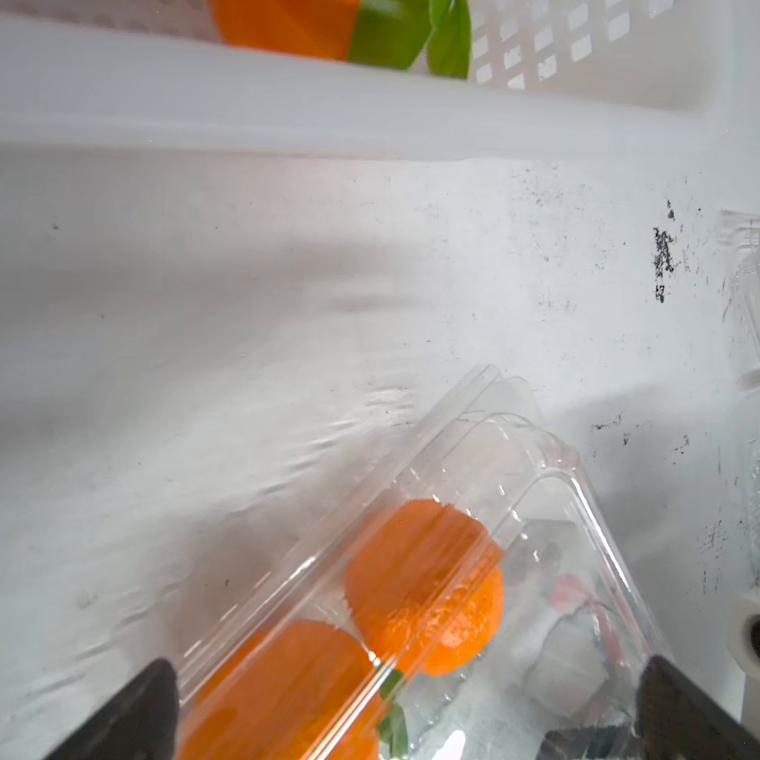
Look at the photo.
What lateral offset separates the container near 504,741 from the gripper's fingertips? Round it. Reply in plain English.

2 inches to the right, roughly.

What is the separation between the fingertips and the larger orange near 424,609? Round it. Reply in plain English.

Estimated at 3 inches.

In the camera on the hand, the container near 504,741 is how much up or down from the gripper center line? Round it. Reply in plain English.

Roughly 7 inches down.

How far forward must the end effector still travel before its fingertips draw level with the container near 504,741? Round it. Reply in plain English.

Still 3 inches.

